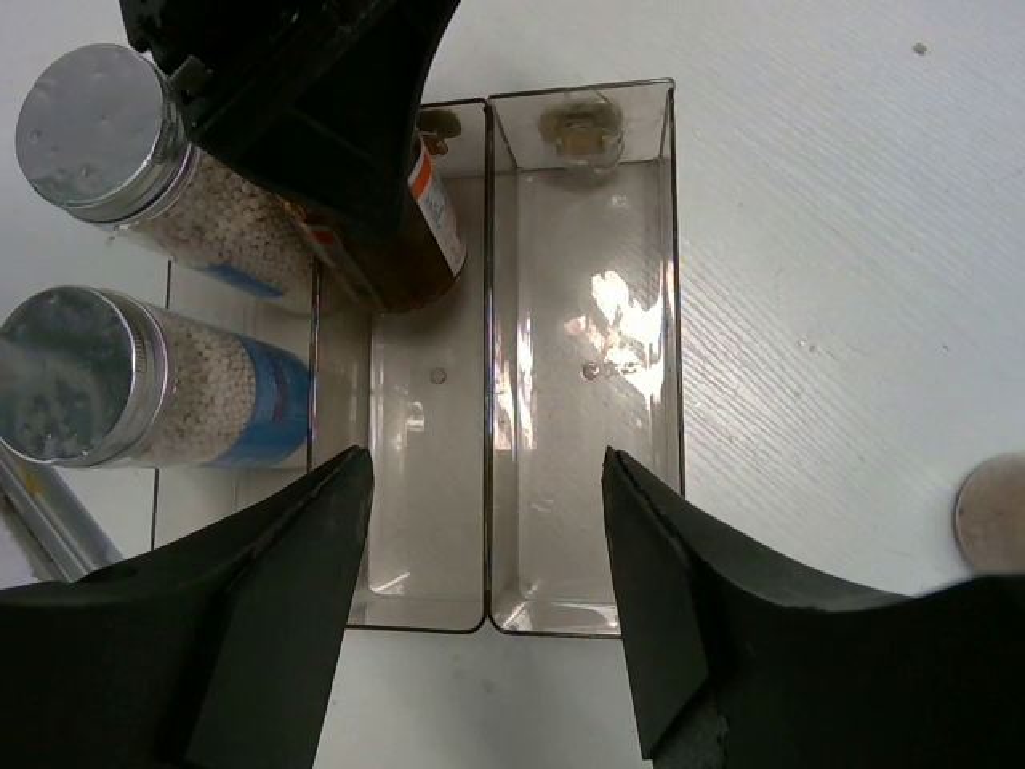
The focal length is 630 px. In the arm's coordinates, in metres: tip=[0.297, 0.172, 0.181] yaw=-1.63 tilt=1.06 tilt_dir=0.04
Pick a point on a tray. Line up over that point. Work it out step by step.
Tray: at (564, 292)
Going straight down, the gripper lands at: (557, 481)
Gap right in the image ~ 0.004 m
Gap up in the image ~ 0.095 m
Image right, in the arm's axes = (cos(yaw), sin(yaw)) = (cos(-1.63), sin(-1.63)) = (-0.059, -0.998)
Image up, in the arm's axes = (-sin(yaw), cos(yaw)) = (0.998, -0.059)
Move = gap right * image right + gap up * image up = 0.004 * (-0.059, -0.998) + 0.095 * (0.998, -0.059) = (0.095, -0.010) m
Goal = tip + move = (0.297, 0.172) + (0.095, -0.010) = (0.392, 0.162) m
Length of the move = sqrt(0.095**2 + (-0.010)**2) = 0.096 m
Lined up to begin with (within 0.02 m)? 0.096 >= 0.02, so no
